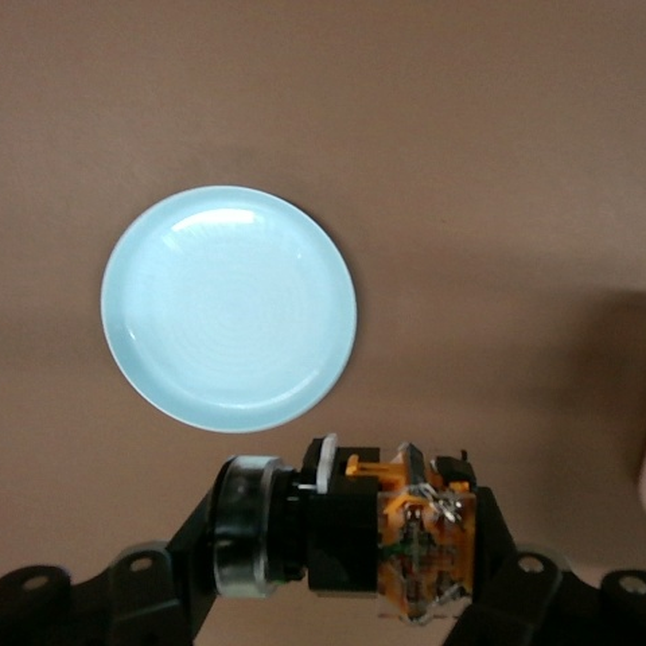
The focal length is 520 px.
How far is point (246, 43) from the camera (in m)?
0.367
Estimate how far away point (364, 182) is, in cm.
39.3
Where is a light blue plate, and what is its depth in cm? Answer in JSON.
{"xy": [226, 302], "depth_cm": 39.5}
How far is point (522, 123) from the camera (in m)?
0.394
